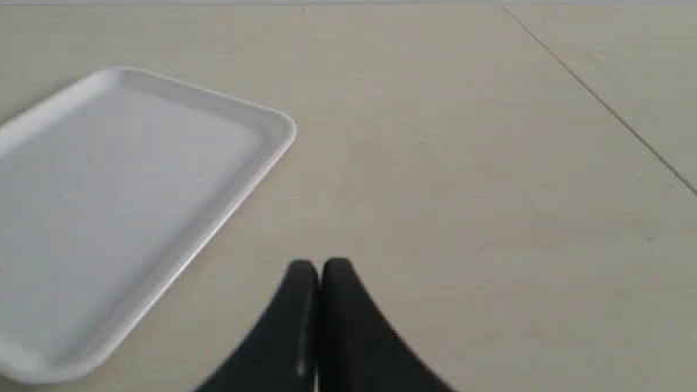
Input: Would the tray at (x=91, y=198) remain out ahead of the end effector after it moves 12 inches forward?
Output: No
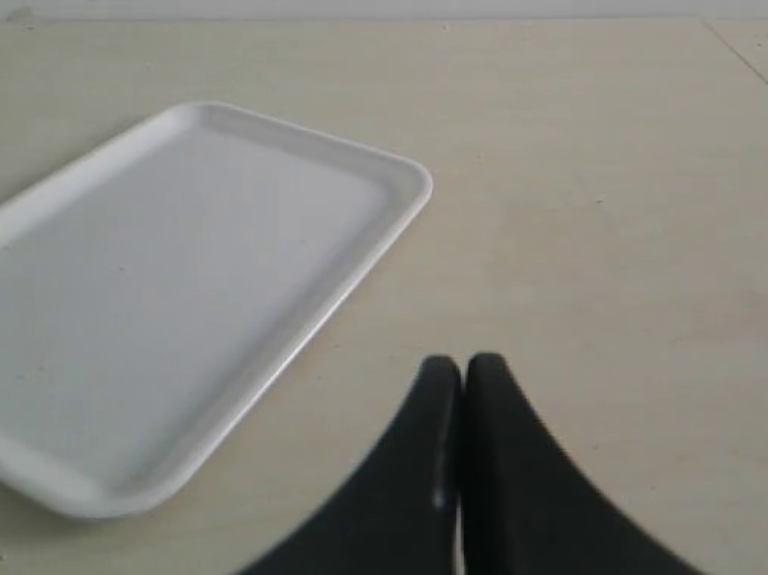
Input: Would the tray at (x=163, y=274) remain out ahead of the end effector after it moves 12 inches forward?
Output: No
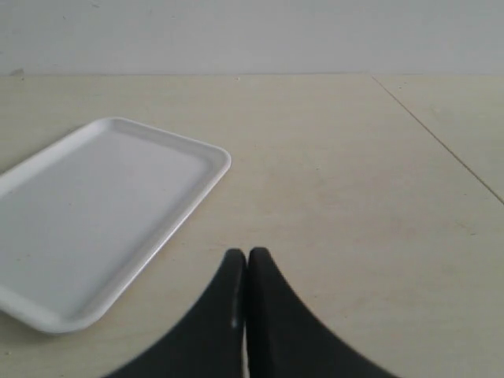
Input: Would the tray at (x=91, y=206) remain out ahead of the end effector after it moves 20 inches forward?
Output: No
